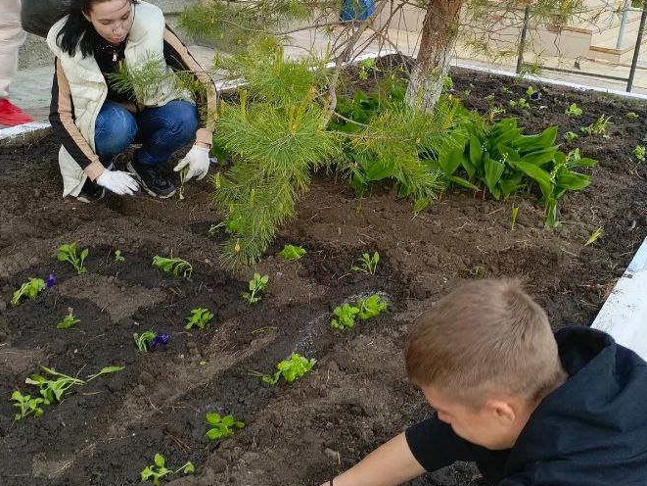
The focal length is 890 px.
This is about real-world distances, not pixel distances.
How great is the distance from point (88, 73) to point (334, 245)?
1.10 meters

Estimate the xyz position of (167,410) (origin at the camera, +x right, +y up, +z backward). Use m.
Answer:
(-0.39, -0.42, -2.27)

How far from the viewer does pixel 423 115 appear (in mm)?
3065

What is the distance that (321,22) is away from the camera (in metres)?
3.58

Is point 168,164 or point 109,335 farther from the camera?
point 168,164

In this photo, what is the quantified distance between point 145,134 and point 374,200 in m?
0.98

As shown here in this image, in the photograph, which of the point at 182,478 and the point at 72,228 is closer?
the point at 182,478

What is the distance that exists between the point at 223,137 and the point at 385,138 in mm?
642

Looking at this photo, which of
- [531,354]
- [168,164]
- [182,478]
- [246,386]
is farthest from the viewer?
[168,164]

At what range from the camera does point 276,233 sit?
3.20 metres

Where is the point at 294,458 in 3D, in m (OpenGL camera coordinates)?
(-0.07, -0.50, -2.12)

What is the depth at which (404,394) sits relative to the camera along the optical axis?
7.97 ft

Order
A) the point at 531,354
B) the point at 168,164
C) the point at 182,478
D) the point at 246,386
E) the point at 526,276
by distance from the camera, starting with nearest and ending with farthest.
the point at 531,354, the point at 182,478, the point at 246,386, the point at 526,276, the point at 168,164

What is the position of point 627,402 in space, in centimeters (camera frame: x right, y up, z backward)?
(45, -23, -133)

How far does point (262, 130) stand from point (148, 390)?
2.47ft

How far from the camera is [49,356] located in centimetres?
244

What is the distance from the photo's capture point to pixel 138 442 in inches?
84.0

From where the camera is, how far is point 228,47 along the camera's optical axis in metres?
3.64

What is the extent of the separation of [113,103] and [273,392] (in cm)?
165

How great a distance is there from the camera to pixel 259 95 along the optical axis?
8.28ft

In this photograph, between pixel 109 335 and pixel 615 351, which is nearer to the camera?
pixel 615 351

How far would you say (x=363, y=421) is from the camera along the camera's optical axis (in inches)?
90.2

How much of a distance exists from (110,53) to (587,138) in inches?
113
